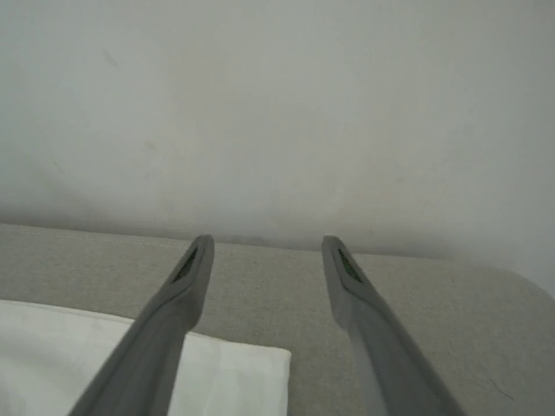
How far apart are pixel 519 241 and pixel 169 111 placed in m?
0.441

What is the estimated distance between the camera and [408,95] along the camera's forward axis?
0.217 metres

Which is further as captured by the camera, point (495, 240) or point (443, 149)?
point (495, 240)

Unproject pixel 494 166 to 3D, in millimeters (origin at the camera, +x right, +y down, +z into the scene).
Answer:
(204, -39, 270)

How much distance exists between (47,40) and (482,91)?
0.324 metres

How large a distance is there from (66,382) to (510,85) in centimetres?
38.1

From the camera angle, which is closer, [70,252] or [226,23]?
[226,23]

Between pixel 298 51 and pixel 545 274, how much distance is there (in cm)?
50.7

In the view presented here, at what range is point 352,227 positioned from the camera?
1.188 feet

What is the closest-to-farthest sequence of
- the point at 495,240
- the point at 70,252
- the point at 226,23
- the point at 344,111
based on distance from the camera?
the point at 226,23 < the point at 344,111 < the point at 70,252 < the point at 495,240

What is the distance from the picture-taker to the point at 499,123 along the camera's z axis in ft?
0.761

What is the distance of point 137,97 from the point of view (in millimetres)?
232

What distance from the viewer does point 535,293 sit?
0.301 metres

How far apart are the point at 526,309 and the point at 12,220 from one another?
26.17 inches

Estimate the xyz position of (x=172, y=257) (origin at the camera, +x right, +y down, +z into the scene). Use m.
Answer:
(-0.105, 0.050, 0.281)

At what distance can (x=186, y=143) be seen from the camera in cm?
26.9

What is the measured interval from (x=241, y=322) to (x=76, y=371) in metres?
0.122

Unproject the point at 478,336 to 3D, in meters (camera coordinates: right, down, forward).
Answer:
(0.173, 0.111, 0.245)

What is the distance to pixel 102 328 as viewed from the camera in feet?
0.706

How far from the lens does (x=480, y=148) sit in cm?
25.3

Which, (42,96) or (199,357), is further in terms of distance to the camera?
(42,96)

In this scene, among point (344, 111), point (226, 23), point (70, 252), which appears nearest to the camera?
point (226, 23)

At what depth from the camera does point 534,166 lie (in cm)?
26.6
